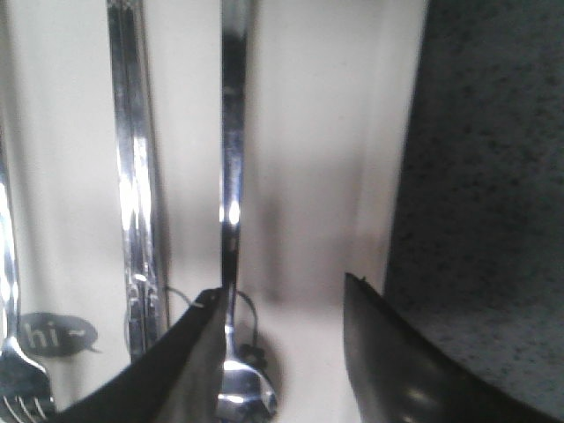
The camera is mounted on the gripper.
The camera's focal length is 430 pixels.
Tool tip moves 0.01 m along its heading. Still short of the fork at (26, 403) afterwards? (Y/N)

Y

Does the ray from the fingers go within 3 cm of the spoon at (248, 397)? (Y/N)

N

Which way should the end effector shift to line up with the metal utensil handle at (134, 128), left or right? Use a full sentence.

From the hand's current position, the metal utensil handle at (134, 128) is to the left.

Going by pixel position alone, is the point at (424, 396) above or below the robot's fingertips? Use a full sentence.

In the photo, the point at (424, 396) is below the robot's fingertips.

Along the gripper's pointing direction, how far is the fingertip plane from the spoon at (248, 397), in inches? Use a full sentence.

In the pointing direction, the distance still to close between the jaws and the spoon at (248, 397) is 1.1 in.

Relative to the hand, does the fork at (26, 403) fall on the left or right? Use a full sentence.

The fork at (26, 403) is positioned to the gripper's left.

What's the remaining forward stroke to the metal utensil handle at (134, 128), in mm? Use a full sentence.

The remaining forward travel before the fingers are even with the metal utensil handle at (134, 128) is 40 mm.

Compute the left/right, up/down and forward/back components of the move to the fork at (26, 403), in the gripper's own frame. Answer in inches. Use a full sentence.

The hand-frame displacement from the fingertips to the fork at (26, 403) is 3.7 in to the left, 2.1 in down and 0.9 in forward.

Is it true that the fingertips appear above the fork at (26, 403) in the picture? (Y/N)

Y.

